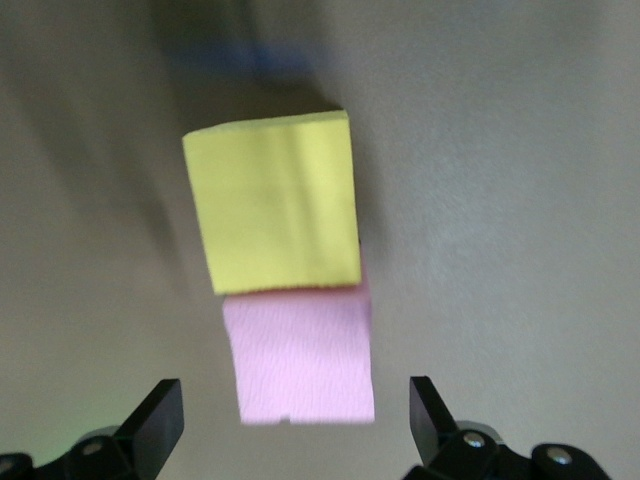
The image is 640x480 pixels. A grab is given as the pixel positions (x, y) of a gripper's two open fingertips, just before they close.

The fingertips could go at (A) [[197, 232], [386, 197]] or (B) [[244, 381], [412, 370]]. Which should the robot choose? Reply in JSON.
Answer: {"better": "A", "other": "off_balance"}

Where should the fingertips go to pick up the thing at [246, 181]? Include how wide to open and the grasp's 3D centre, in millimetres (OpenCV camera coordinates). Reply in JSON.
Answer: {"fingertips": [[205, 285], [400, 250]], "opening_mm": 90, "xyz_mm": [-10, 12, 174]}

